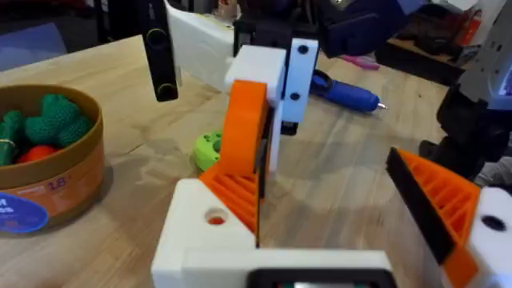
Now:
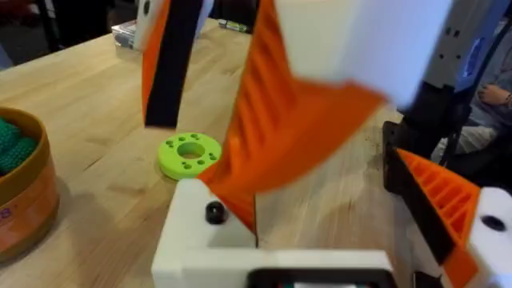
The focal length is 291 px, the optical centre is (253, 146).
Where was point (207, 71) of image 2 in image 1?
hidden
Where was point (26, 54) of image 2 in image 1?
[78, 42]
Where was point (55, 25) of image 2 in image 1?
[107, 18]
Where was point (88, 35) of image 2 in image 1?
[135, 30]
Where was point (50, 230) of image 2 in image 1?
[93, 203]
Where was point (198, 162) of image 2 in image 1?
hidden
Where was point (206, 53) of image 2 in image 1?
hidden
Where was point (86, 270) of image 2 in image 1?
[122, 244]
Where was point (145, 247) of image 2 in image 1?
hidden
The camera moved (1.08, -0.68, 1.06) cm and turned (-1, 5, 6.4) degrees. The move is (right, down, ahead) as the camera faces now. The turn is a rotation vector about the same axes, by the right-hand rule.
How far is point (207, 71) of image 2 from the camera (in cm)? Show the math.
In image 1: hidden, so can't triangulate
Estimated depth ≈ 65.4 cm
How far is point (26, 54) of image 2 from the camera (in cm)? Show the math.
In image 1: (78, 42)
Lens distortion: small
Without the rotation = (78, 42) rotated by (1, -5, -6.4) degrees = (28, 53)
Disparity in x = 28 - 26 = 2 px, too small to triangulate
Estimated depth ≈ 240.8 cm
